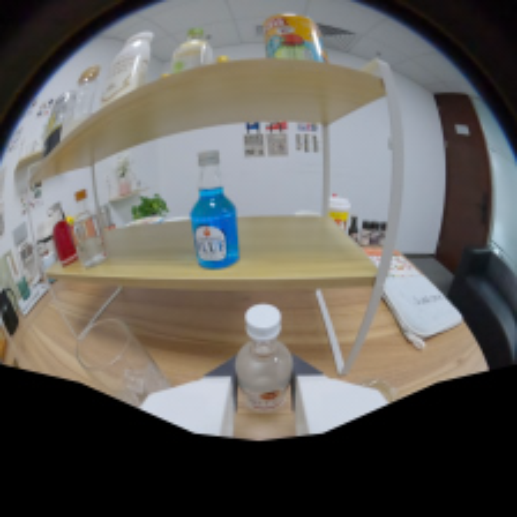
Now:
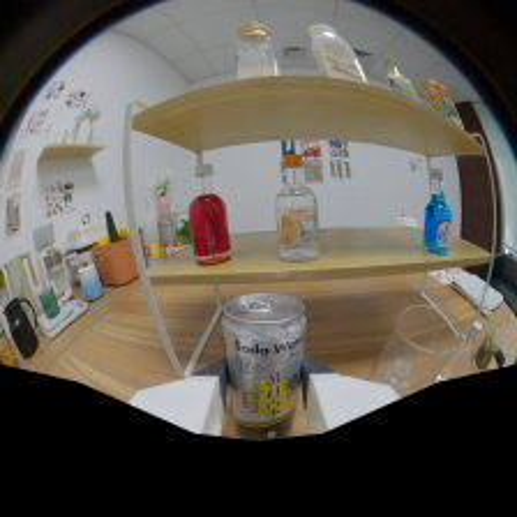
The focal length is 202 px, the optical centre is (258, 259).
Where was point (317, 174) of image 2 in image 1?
[281, 147]
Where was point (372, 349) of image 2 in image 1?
[203, 345]
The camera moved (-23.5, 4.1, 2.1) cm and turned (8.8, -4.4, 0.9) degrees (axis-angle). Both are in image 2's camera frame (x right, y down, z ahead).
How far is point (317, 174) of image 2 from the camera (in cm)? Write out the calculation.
Match in image 1: (281, 147)
Lens distortion: too large to triangulate
Depth ≈ 178.2 cm
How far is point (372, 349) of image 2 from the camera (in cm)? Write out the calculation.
Match in image 1: (203, 345)
Lens distortion: too large to triangulate
Depth ≈ 24.7 cm
